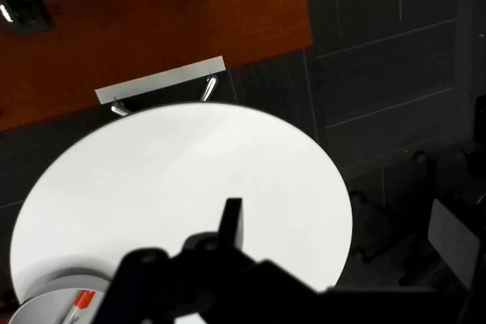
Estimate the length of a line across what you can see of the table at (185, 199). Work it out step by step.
Actual size ~ 52.3 cm
Opposite edges: (21, 207), (347, 192)
Apparent size = sqrt((347 - 21)**2 + (207 - 192)**2) = 326 px
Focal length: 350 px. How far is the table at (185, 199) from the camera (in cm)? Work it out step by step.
Depth = focal length * actual size / apparent size = 350 * 52.3 / 326 = 56.2 cm
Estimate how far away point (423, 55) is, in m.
1.486
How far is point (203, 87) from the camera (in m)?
1.228
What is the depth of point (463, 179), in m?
1.853
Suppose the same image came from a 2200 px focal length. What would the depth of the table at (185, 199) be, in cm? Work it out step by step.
Depth = focal length * actual size / apparent size = 2200 * 52.3 / 326 = 352.9 cm
